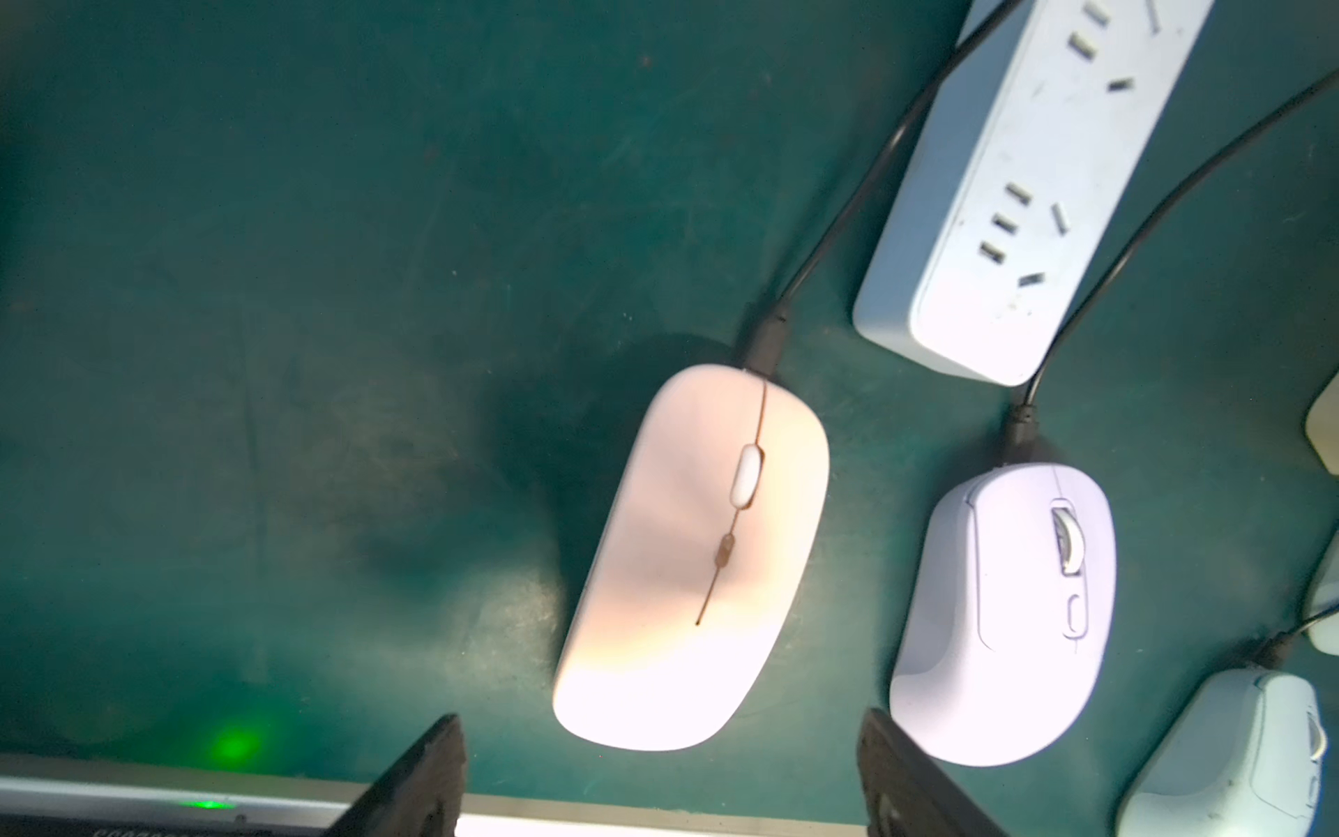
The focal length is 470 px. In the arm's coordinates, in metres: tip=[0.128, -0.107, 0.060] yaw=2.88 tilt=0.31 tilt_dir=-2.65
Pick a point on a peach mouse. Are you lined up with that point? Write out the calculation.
Peach mouse: at (696, 565)
Where the gripper would land: (636, 633)
Error right in the image: about 0.015 m
Error up in the image: about 0.017 m
Image right, in the arm's axes = (cos(yaw), sin(yaw)) = (cos(2.88), sin(2.88)) = (-0.966, 0.259)
Image up, in the arm's axes = (-sin(yaw), cos(yaw)) = (-0.259, -0.966)
Move = error right * image right + error up * image up = 0.015 * (-0.966, 0.259) + 0.017 * (-0.259, -0.966) = (-0.019, -0.013) m
New position = tip + move = (0.128, -0.107) + (-0.019, -0.013) = (0.109, -0.120) m
Length of the move = sqrt((-0.019)^2 + (-0.013)^2) = 0.023 m
Lined up (within 0.02 m)? 0.023 >= 0.02, so no
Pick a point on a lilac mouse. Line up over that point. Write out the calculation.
Lilac mouse: at (1005, 616)
Where the gripper would land: (636, 633)
Error right in the image: about 0.110 m
Error up in the image: about -0.007 m, after correcting for the viewing angle (in raw pixels, the point is above the landing spot)
Image right, in the arm's axes = (cos(yaw), sin(yaw)) = (cos(2.88), sin(2.88)) = (-0.966, 0.259)
Image up, in the arm's axes = (-sin(yaw), cos(yaw)) = (-0.259, -0.966)
Move = error right * image right + error up * image up = 0.110 * (-0.966, 0.259) + (-0.007) * (-0.259, -0.966) = (-0.104, 0.035) m
New position = tip + move = (0.128, -0.107) + (-0.104, 0.035) = (0.024, -0.072) m
Length of the move = sqrt((-0.104)^2 + 0.035^2) = 0.110 m
Lined up already (within 0.02 m)? 0.110 >= 0.02, so no
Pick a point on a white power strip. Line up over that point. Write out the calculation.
White power strip: at (1014, 180)
Where the gripper would land: (636, 633)
Error right in the image: about 0.087 m
Error up in the image: about 0.102 m
Image right, in the arm's axes = (cos(yaw), sin(yaw)) = (cos(2.88), sin(2.88)) = (-0.966, 0.259)
Image up, in the arm's axes = (-sin(yaw), cos(yaw)) = (-0.259, -0.966)
Move = error right * image right + error up * image up = 0.087 * (-0.966, 0.259) + 0.102 * (-0.259, -0.966) = (-0.110, -0.076) m
New position = tip + move = (0.128, -0.107) + (-0.110, -0.076) = (0.018, -0.183) m
Length of the move = sqrt((-0.110)^2 + (-0.076)^2) = 0.134 m
Lined up already (within 0.02 m)? 0.134 >= 0.02, so no
